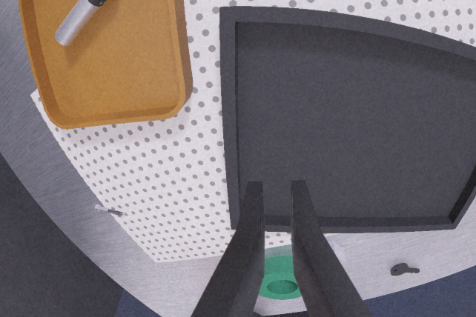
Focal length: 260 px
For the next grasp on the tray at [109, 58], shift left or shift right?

That's left.

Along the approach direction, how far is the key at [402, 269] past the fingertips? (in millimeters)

81 millimeters along the approach axis.

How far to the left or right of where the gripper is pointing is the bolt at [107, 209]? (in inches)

6.2 inches to the left, more or less.

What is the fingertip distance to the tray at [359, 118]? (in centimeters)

I estimate 9.4 centimeters.

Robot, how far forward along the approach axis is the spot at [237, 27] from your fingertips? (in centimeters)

7.6 centimeters along the approach axis.

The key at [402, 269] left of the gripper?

no

